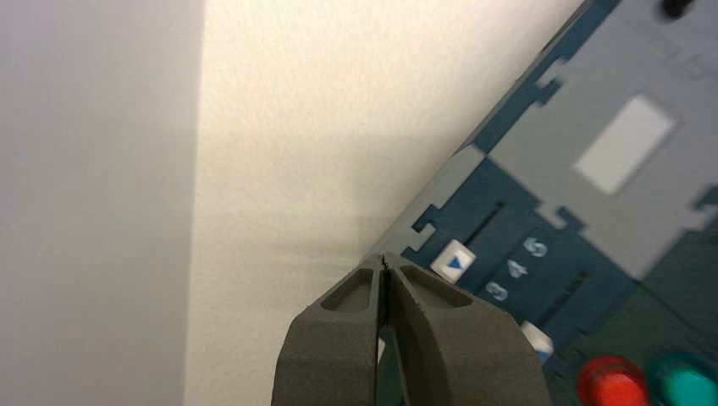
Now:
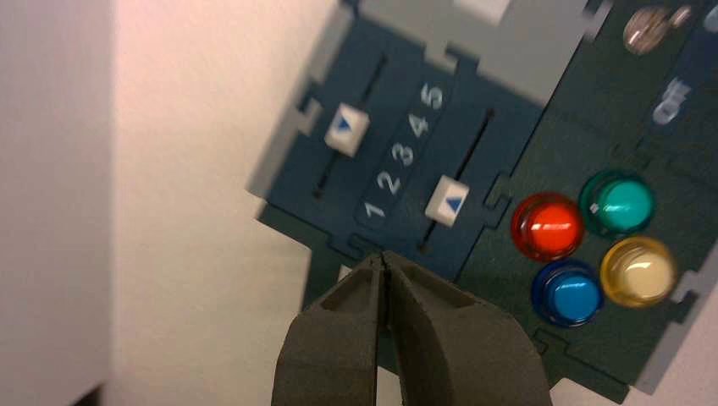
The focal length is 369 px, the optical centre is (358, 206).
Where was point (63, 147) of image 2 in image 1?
[142, 222]
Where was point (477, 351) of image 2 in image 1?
on the gripper
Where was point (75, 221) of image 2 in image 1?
[150, 291]
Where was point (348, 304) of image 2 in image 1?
on the gripper
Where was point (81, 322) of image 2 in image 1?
[152, 388]
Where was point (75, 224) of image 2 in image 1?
[150, 294]
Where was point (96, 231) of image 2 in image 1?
[168, 301]
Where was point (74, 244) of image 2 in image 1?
[148, 313]
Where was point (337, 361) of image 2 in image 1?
on the gripper
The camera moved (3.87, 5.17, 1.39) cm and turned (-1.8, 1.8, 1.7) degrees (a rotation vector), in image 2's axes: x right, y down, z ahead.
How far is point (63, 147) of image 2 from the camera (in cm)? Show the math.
Same point in image 1: (142, 222)
Lens distortion: small
With the camera's turn undone = (142, 222) rotated by (1.8, -1.8, -1.7) degrees = (127, 217)
Shift in y = 217 - 147 = 70 px
Pixels from centre = 217 - 206 = 11 px
Depth = (focal length * move down - pixels from centre * move ahead) / shift = (369 * 5.17 - 11 * 1.39) / 70 = (1907.73 - 15.29) / 70 = 1892.44 / 70 = 27.0 cm
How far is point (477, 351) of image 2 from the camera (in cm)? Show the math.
Same point in image 1: it moves with the camera, so can't triangulate
Depth by eye ~ 7.1 cm
